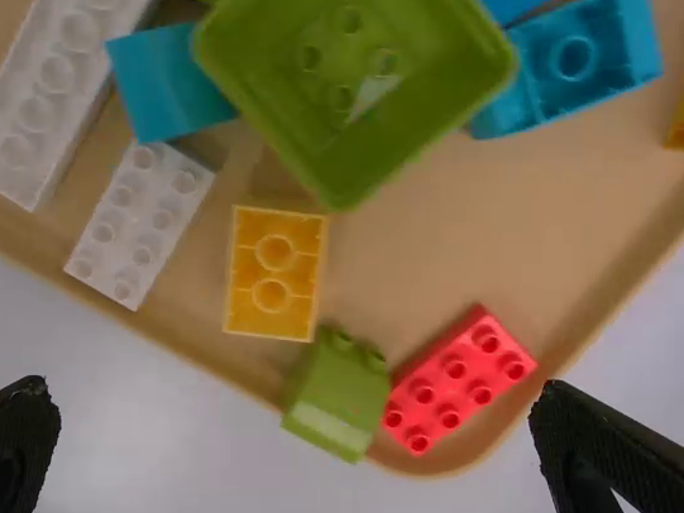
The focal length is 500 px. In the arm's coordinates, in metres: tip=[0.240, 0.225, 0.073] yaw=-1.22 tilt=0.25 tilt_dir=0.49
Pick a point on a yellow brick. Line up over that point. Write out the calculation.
Yellow brick: pixel (273, 272)
Spot straight below the gripper: (300, 278)
Offset right in the picture: about -0.010 m
Offset up in the picture: about 0.002 m
Picture right, in the arm's axes = (cos(yaw), sin(yaw)) = (cos(-1.22), sin(-1.22)) = (0.344, -0.939)
Picture up, in the arm's axes = (-sin(yaw), cos(yaw)) = (0.939, 0.344)
Move = offset right * picture right + offset up * picture up = -0.010 * (0.344, -0.939) + 0.002 * (0.939, 0.344) = (-0.002, 0.010) m
Target = tip + move = (0.240, 0.225) + (-0.002, 0.010) = (0.238, 0.235) m
Distance to move = sqrt((-0.002)^2 + 0.010^2) = 0.010 m
Lined up to begin with (within 0.02 m)? 0.010 < 0.02, so yes
